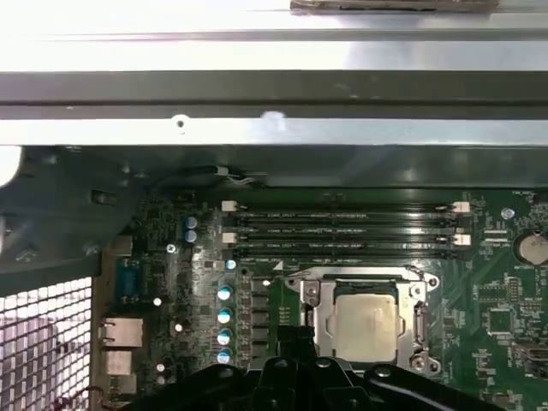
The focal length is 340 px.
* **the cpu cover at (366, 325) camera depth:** 218 millimeters
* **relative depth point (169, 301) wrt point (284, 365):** 114 millimeters
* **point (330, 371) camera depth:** 108 millimeters
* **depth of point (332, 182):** 214 millimeters
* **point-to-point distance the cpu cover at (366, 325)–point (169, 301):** 131 millimeters
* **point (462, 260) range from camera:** 227 millimeters
